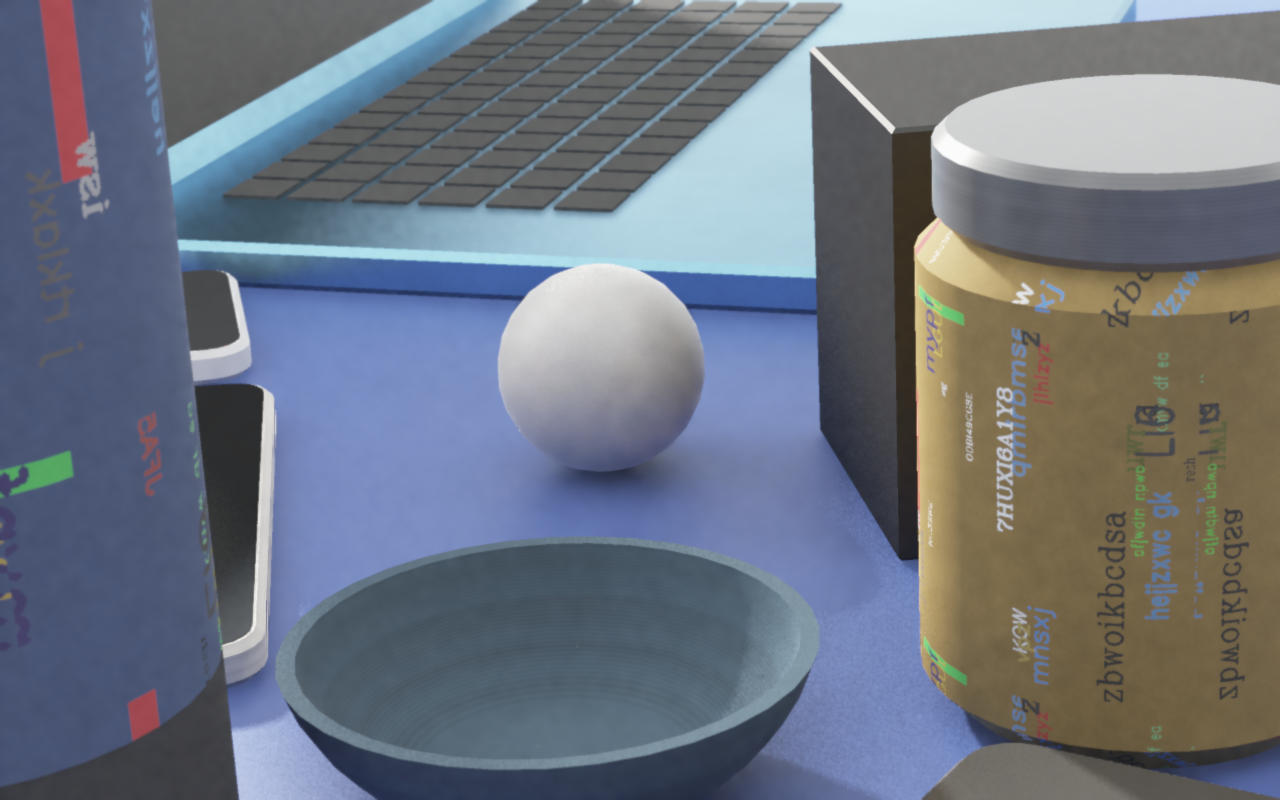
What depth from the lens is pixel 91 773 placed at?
353mm

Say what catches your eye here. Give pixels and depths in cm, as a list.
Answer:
- jar (1104, 417): 39.5 cm
- bowl (550, 671): 44.8 cm

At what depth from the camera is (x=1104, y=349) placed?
39.2cm

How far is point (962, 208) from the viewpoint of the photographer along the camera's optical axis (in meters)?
0.406

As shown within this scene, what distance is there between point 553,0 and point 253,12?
17.3 cm

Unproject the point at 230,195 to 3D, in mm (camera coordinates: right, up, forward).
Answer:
(-111, 55, 725)

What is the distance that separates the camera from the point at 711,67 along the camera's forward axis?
84.4 centimetres

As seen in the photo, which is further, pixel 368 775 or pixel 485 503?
pixel 485 503

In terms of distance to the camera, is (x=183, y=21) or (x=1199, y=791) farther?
(x=183, y=21)

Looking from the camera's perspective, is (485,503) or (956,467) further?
(485,503)

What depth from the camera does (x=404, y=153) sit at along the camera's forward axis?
2.487 ft

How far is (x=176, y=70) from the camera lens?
2.491ft

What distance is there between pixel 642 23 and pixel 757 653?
50.9cm

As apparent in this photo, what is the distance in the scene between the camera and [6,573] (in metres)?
0.338

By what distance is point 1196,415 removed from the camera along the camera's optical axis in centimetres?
39.3

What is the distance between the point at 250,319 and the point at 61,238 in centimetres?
33.0

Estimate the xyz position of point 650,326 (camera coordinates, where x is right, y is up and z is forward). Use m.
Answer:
(0.002, 0.015, 0.532)

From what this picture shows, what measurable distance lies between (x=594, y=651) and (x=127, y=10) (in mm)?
154
